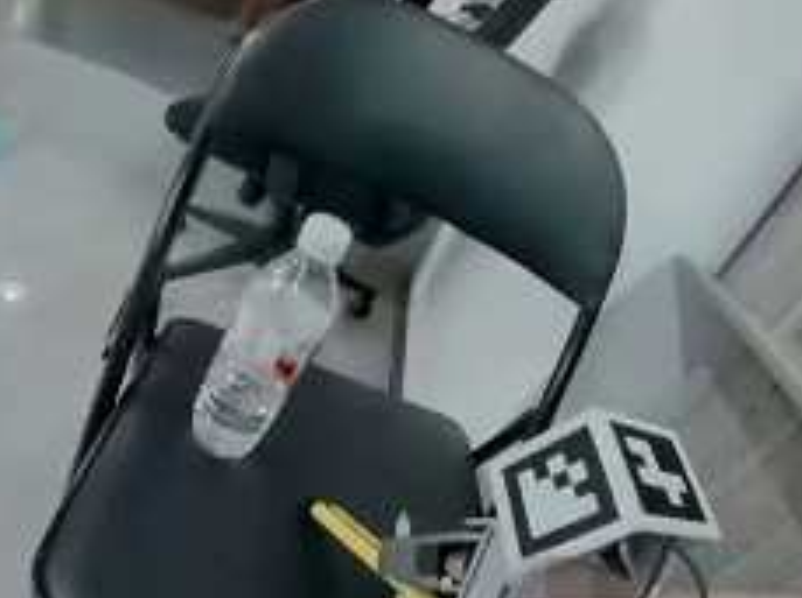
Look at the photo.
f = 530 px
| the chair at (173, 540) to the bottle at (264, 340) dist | 16.6 cm |
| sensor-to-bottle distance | 37.0 cm |
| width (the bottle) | 6.3 cm |
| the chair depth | 37.7 cm |
